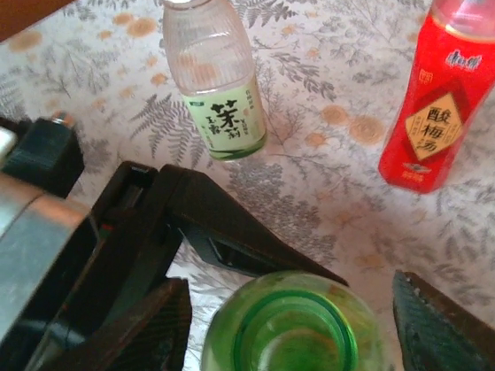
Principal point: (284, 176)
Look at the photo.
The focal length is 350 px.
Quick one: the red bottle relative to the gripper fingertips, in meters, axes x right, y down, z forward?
[0.098, -0.108, 0.085]
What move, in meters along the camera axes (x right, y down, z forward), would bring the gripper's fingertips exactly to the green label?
[-0.048, -0.079, 0.179]
